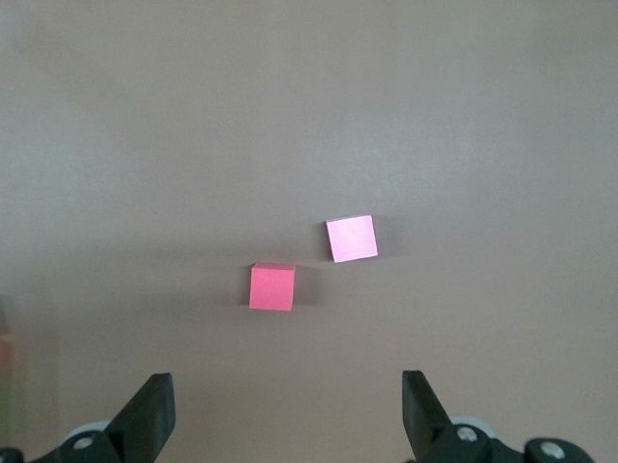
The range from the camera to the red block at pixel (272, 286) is 55.9 cm.
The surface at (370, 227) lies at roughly 54.7 cm from the camera.
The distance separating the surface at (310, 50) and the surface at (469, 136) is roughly 27.6 cm.
